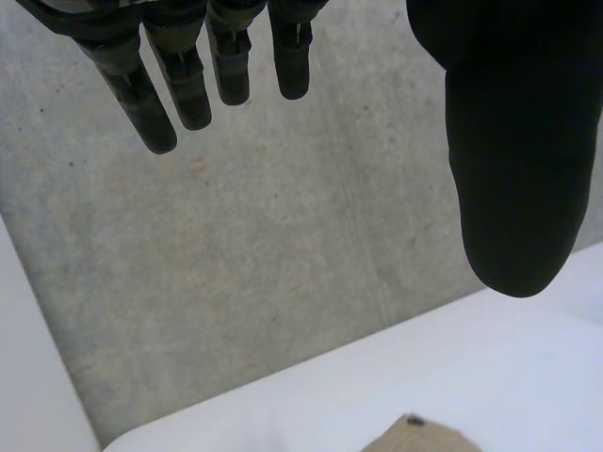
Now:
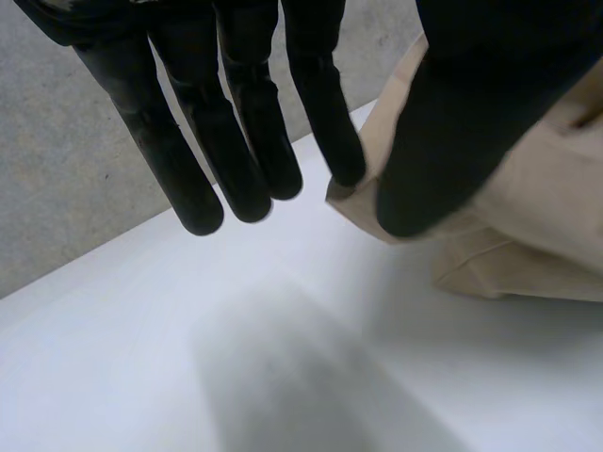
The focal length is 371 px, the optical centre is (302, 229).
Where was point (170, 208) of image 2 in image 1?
[321, 355]
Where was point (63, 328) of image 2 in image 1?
out of view
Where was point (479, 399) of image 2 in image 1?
out of view
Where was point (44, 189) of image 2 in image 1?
[222, 324]
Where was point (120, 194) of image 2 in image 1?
[281, 336]
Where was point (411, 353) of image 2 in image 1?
out of view
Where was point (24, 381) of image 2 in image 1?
out of view
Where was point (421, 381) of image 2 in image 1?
out of view
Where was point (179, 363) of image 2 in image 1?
out of view
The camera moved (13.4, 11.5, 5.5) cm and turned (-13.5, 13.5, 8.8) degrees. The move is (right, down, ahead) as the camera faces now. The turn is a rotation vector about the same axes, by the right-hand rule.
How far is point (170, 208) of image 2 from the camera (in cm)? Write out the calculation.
Match in image 1: (321, 355)
Lens distortion: small
Without the rotation = (321, 355) rotated by (13.5, -13.5, -8.8) degrees = (246, 266)
Parallax in x = 246 - 170 = 76 px
Pixels from centre = 246 - 302 = -56 px
Depth = (focal length · move right - pixels from centre · move ahead) / parallax = (371 · 13.4 - (-56) · 5.5) / 76 = (4971.4 - (-308)) / 76 = 5279.4 / 76 = 69.5 cm
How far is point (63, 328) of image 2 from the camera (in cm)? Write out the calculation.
Match in image 1: out of view, so can't triangulate
Depth ≈ 41.9 cm
